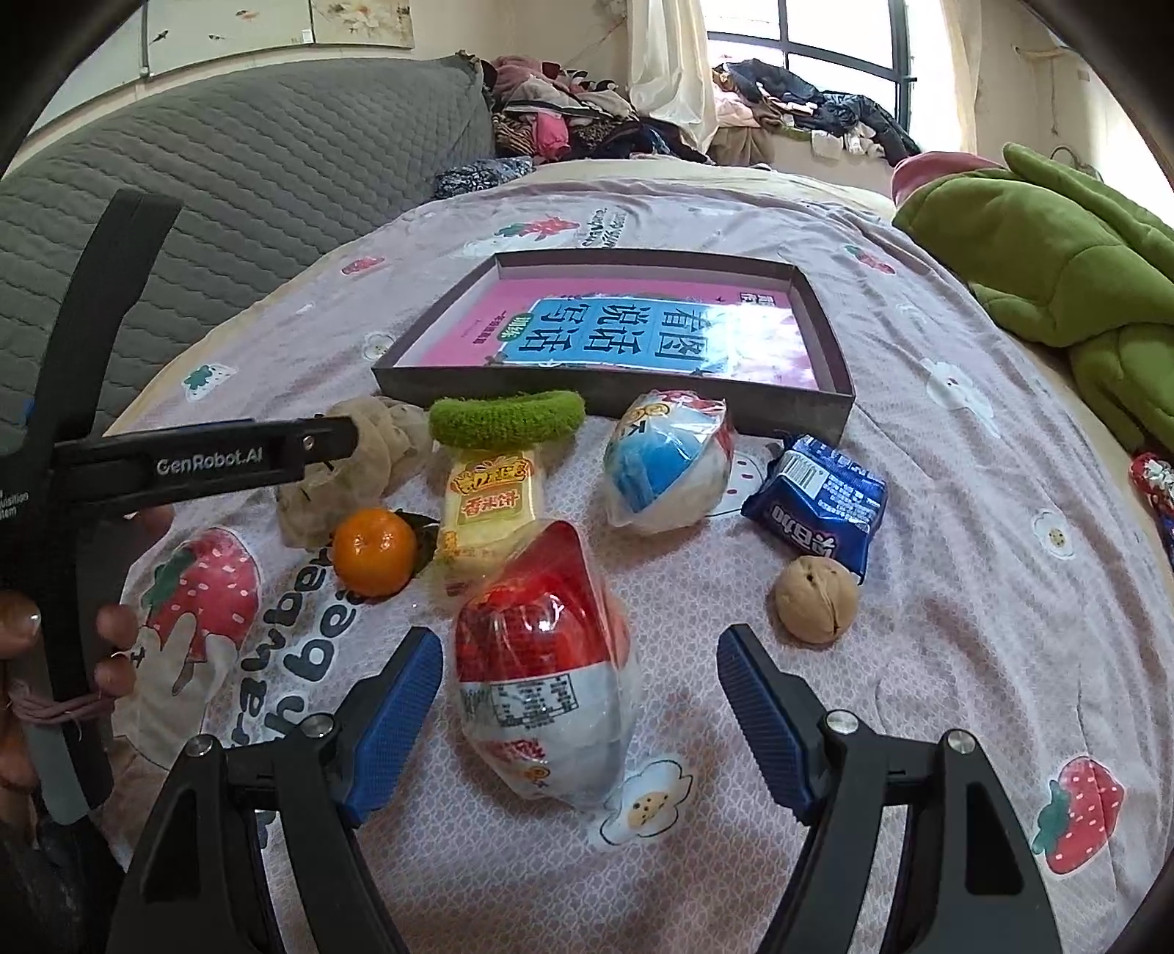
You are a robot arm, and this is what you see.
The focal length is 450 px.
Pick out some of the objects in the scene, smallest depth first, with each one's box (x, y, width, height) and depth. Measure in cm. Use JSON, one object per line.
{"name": "blue snack packet", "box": [741, 436, 146, 145], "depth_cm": 16.8}
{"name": "orange tangerine", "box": [333, 508, 85, 90], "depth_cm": 16.9}
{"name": "yellow packaged snack", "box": [438, 450, 106, 126], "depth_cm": 17.5}
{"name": "green fuzzy object", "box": [429, 390, 157, 61], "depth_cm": 19.3}
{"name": "beige crumpled plastic bag", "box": [277, 396, 155, 153], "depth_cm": 21.2}

